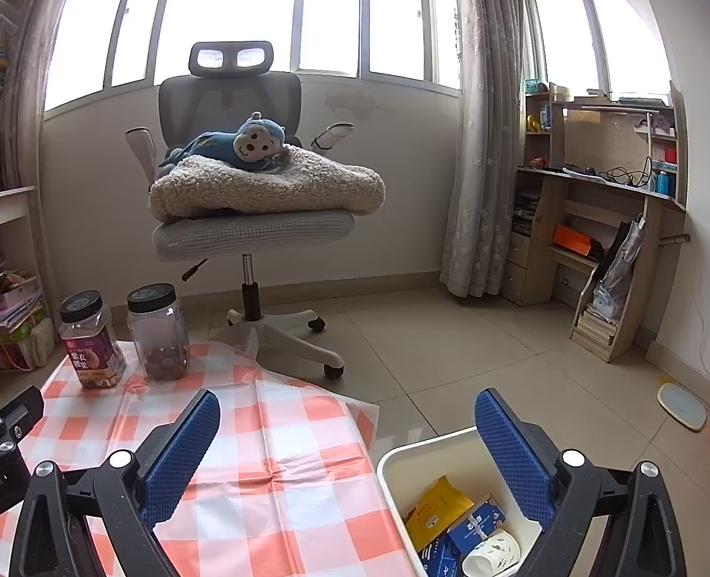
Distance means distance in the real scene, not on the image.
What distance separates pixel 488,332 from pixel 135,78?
Approximately 1914 millimetres
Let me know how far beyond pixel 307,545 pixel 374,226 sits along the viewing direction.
Approximately 1262 millimetres
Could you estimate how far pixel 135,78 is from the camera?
Approximately 896 millimetres
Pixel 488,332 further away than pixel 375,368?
Yes
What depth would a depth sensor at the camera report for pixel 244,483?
Approximately 308 millimetres
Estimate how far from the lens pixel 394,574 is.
Approximately 208 millimetres
